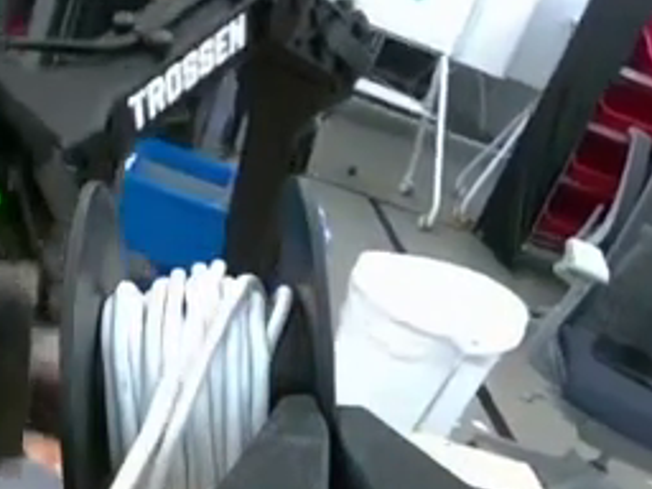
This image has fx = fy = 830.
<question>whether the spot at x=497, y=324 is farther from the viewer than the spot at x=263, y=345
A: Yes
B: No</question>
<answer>A</answer>
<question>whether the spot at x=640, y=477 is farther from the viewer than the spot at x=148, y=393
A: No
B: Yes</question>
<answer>B</answer>
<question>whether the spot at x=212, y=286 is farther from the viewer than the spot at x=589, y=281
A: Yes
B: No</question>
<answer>B</answer>
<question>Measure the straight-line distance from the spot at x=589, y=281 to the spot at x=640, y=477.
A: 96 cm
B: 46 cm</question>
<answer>A</answer>
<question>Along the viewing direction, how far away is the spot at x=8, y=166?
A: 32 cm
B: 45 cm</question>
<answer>A</answer>
